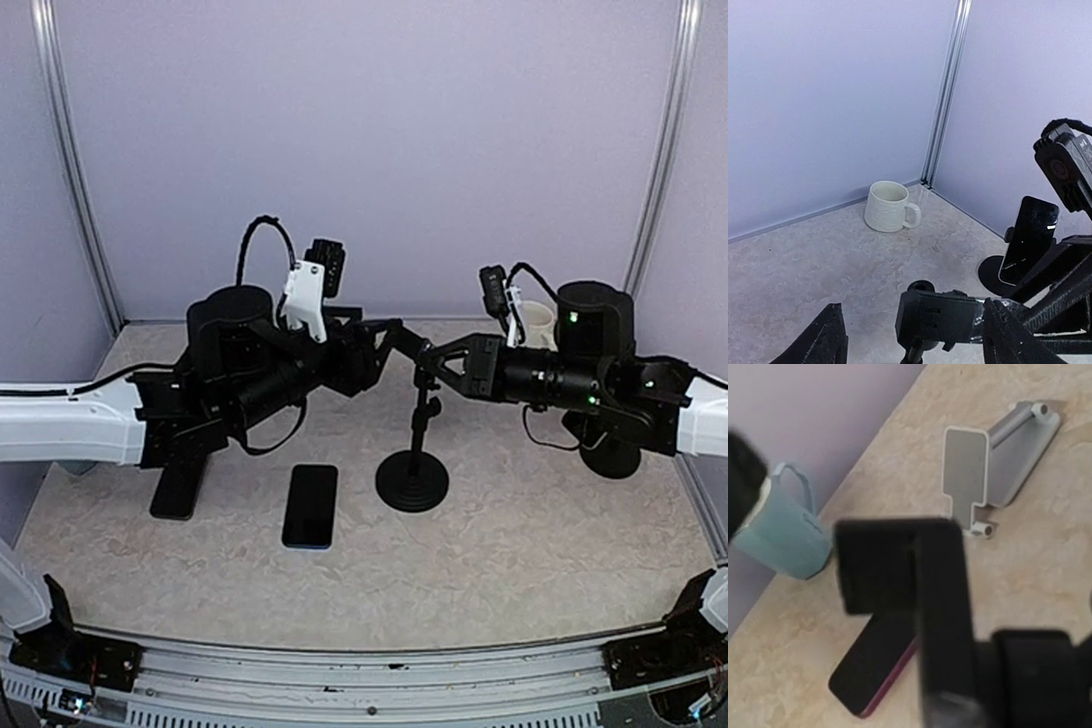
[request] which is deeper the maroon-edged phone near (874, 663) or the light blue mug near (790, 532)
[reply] The light blue mug.
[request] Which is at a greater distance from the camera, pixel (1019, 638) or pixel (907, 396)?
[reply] Pixel (907, 396).
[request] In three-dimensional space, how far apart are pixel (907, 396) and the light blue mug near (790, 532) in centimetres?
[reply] ~27.2cm.
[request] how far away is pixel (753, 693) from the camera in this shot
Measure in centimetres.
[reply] ~64.3cm.
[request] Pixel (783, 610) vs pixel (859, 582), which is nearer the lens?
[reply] Pixel (859, 582).
